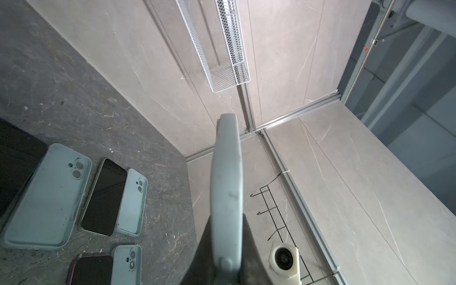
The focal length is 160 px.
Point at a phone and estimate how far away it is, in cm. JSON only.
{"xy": [98, 218], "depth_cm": 30.7}
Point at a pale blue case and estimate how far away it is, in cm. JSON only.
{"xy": [38, 228], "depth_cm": 22.6}
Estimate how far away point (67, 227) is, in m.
0.259
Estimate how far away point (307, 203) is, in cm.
69.5
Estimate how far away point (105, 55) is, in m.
0.462
